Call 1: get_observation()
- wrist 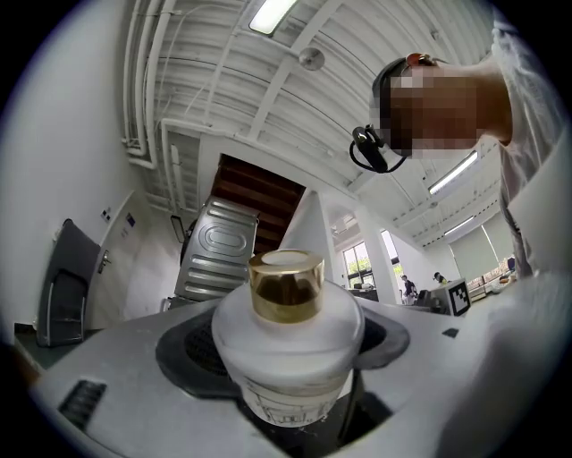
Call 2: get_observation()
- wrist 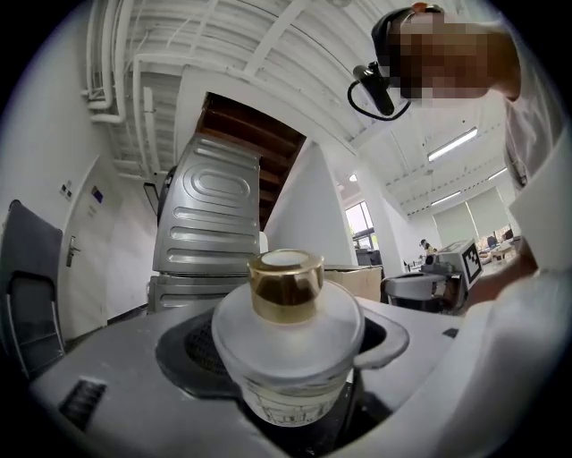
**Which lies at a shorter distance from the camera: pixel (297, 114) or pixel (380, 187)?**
The nearer one is pixel (297, 114).

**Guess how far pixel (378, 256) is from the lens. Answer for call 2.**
About 1.62 metres.

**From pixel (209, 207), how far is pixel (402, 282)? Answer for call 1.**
Around 7.76 metres, point to point.

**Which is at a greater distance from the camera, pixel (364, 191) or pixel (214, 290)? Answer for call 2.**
The farther one is pixel (364, 191).

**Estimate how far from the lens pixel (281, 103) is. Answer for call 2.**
About 1.04 metres from the camera.

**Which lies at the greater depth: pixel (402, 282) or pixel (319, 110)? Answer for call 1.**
Pixel (402, 282), I'd say.

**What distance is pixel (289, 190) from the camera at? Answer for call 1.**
The depth is 1.96 metres.

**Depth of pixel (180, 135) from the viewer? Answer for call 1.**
Around 1.28 metres.

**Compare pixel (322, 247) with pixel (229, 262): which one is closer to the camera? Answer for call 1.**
Pixel (229, 262) is closer to the camera.

